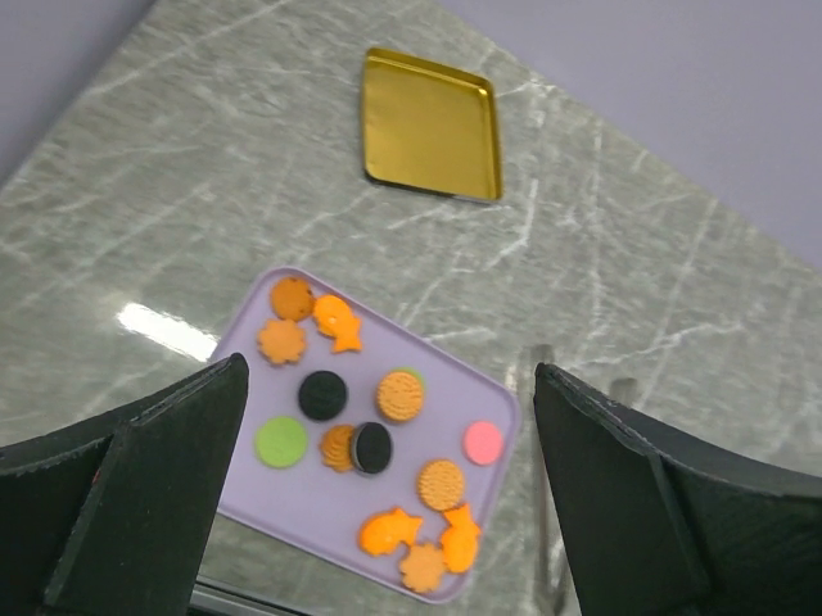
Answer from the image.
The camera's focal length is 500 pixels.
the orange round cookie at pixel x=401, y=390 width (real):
5 cm.
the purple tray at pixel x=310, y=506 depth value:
44 cm.
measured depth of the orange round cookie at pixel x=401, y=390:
48 cm.
